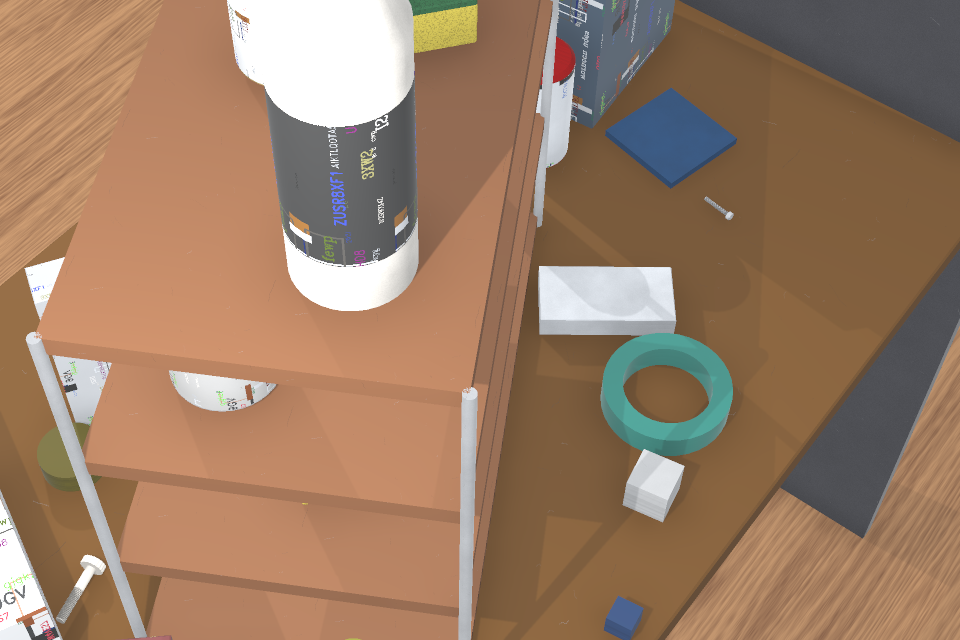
I need to know: is the box at (x=605, y=300) nearer the camera than the block at (x=623, y=619) is? No
Less than 3 metres between the lens and the bolt at (x=80, y=586)? Yes
How far does the cube at (x=653, y=485) lie from the point of view of this shot? 1.25 metres
Quick one: depth of pixel (x=289, y=421)? 1.00 metres
